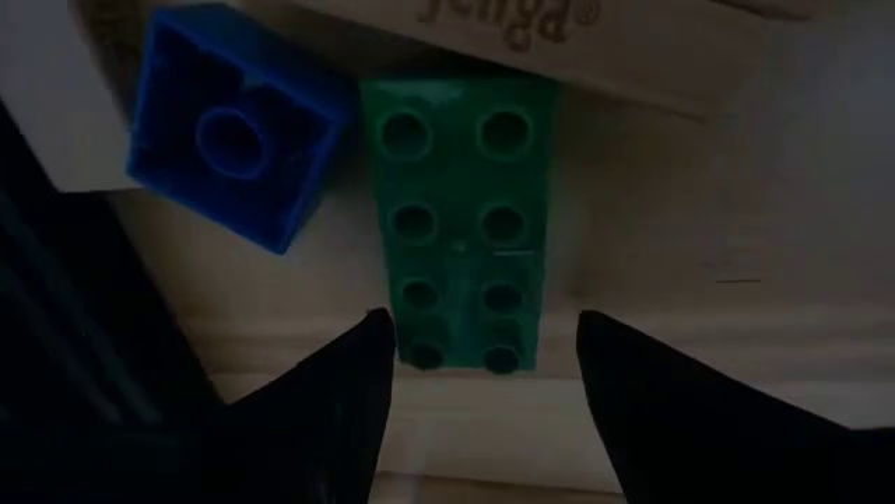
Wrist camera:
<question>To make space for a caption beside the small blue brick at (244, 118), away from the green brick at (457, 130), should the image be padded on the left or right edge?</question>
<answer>Left.</answer>
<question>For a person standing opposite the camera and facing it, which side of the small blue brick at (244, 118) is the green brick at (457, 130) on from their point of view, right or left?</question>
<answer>Left.</answer>
